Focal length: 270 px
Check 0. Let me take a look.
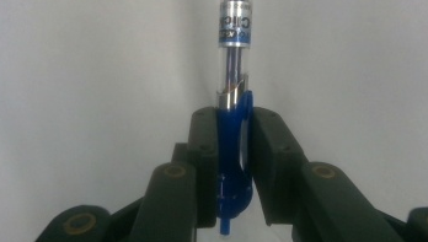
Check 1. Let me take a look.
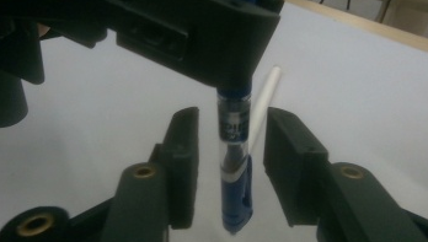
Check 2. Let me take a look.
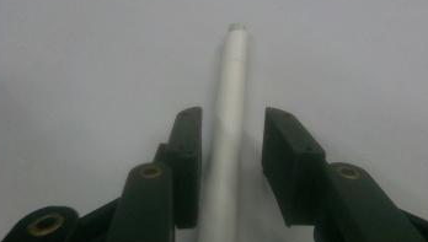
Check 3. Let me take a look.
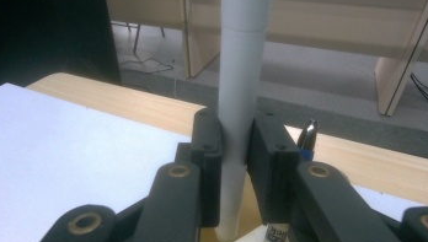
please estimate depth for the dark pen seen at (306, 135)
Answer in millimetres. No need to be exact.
Approximately 147 millimetres.
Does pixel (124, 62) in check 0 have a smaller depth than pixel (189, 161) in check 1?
No.
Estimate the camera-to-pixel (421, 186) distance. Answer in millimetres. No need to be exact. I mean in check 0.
Approximately 143 millimetres.
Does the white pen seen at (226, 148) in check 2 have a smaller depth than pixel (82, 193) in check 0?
Yes.
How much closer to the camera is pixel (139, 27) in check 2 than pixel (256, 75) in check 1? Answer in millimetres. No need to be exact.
147 millimetres.
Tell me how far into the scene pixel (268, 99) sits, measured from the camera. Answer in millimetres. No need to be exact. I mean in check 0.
Approximately 144 millimetres.
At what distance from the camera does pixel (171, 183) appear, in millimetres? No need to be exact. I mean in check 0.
Approximately 64 millimetres.
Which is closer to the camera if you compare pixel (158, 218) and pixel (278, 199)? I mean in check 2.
Pixel (158, 218).
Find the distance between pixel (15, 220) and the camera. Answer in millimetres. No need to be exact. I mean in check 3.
Approximately 256 millimetres.
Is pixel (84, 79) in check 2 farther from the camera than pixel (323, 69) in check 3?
No.
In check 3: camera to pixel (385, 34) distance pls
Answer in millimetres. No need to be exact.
Approximately 1270 millimetres.
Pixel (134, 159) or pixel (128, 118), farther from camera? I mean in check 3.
Pixel (128, 118).
